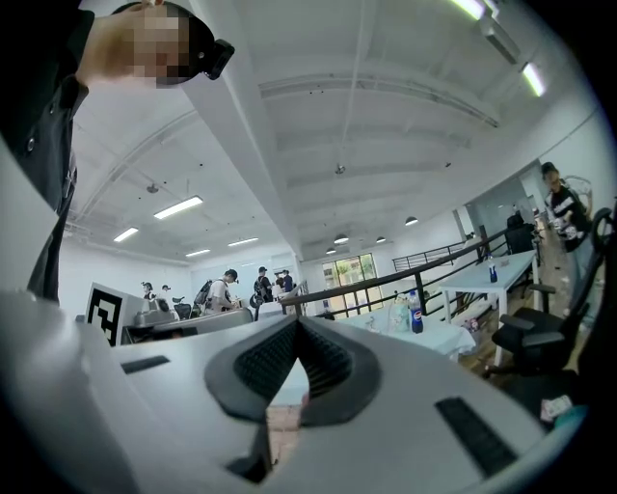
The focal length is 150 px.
Question: Guess how far the spot at pixel (313,213) is from the lens. I need it in feet. Number only.
Answer: 19.0

Question: Does the spot at pixel (216,230) lie farther from the camera than the blue bottle near (415,310)?
Answer: yes

Question: depth check: the spot at pixel (388,238) vs the spot at pixel (415,193), which is farther
Answer: spot at pixel (388,238)

Question: For this image, is the camera closer to the spot at pixel (330,256) or not, when compared with the spot at pixel (394,154)?
Answer: no

Question: how far is the blue bottle near (415,310) from the spot at pixel (394,154) in real life
I need it in feet. Number only.
Answer: 13.7

Question: Compute the depth of the spot at pixel (335,192) in camera coordinates. I need it in feet. Number only.
Answer: 15.1

